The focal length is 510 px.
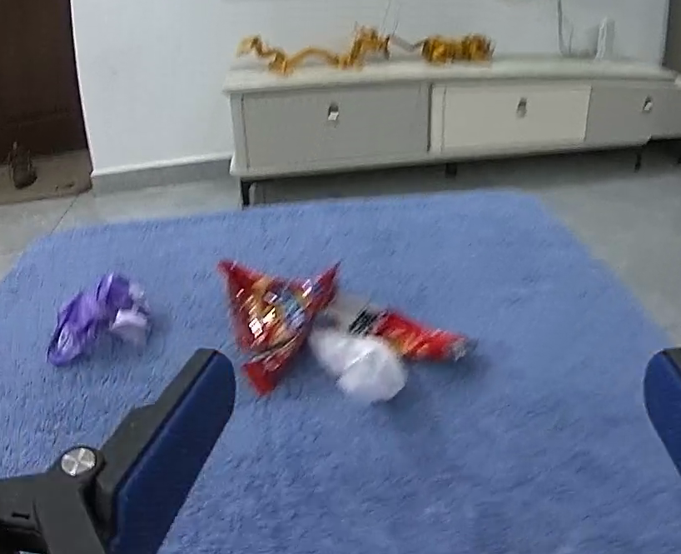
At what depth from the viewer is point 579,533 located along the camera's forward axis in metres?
0.21

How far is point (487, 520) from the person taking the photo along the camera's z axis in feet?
0.77

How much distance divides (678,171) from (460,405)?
1.99 metres

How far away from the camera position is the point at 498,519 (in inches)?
9.19

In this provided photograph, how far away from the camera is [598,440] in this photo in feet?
0.86

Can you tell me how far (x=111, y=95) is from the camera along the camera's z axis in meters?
1.66

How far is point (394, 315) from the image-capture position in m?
0.37

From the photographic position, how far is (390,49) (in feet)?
5.37

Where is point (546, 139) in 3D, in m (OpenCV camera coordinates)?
(0.723, -0.481, 1.654)

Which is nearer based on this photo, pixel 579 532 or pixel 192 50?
pixel 579 532

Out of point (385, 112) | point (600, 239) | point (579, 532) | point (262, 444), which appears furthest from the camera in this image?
point (385, 112)

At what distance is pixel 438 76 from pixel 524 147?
42.4cm

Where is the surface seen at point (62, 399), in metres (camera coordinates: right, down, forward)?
(-0.203, 0.093, 0.324)

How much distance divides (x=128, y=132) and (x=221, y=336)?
164.2 centimetres

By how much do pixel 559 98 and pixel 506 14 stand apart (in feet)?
1.33

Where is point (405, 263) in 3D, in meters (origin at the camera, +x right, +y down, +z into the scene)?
(0.056, -0.011, 0.443)

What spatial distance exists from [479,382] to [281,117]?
1.32m

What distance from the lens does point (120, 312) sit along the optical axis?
1.179ft

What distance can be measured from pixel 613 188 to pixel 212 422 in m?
1.85

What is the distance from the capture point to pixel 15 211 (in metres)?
1.81

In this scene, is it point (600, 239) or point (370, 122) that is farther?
point (370, 122)

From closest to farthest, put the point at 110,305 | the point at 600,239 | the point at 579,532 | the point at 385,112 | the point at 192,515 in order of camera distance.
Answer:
the point at 579,532 < the point at 192,515 < the point at 110,305 < the point at 600,239 < the point at 385,112

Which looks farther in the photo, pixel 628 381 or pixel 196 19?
pixel 196 19
